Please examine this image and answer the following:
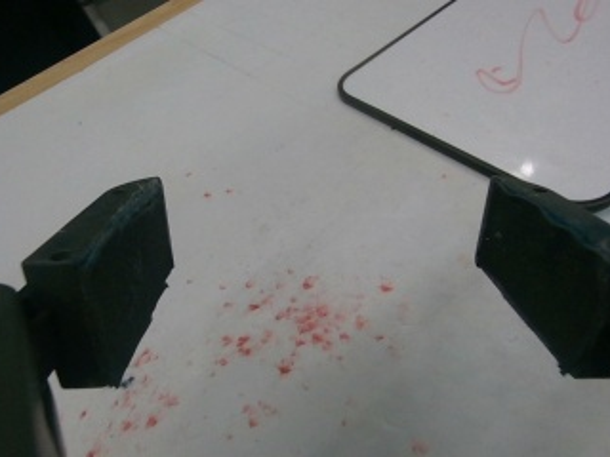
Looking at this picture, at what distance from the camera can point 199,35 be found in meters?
0.346

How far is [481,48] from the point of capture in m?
0.243

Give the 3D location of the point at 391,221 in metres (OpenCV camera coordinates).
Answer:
(0.039, -0.003, 0.185)

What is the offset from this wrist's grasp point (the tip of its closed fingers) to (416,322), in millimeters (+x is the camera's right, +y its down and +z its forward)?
(37, 40, 47)

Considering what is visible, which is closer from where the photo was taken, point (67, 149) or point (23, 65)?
point (67, 149)

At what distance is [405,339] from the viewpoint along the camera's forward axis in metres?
0.151

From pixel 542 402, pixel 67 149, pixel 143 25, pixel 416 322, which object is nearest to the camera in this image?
pixel 542 402

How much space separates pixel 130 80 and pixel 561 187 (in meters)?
0.302

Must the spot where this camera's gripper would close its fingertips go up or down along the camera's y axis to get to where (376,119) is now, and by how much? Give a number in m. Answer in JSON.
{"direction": "up", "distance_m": 0.056}

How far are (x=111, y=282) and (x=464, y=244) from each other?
138mm

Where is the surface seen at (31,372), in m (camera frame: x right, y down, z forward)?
(-0.036, 0.019, 0.054)

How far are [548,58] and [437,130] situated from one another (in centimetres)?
8.0

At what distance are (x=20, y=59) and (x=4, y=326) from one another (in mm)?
1821

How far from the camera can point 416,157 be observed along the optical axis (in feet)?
0.675

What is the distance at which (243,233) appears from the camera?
0.200m

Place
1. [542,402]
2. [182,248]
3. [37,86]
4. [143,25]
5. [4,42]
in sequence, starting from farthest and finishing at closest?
[4,42], [143,25], [37,86], [182,248], [542,402]

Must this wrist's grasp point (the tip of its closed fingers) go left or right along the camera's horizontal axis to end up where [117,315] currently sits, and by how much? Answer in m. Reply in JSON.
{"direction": "left", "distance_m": 0.040}

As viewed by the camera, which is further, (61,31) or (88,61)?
(61,31)

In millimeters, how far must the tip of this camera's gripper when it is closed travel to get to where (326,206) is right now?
91

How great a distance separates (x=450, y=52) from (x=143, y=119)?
0.204m

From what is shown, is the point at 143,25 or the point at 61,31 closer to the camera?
the point at 143,25

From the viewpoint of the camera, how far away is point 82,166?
0.265 m

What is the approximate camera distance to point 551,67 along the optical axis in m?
0.219

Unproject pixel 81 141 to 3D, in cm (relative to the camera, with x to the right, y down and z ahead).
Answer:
(-15.5, -6.0, 28.4)

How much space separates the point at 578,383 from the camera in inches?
5.15

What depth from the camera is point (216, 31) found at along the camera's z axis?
1.121 feet
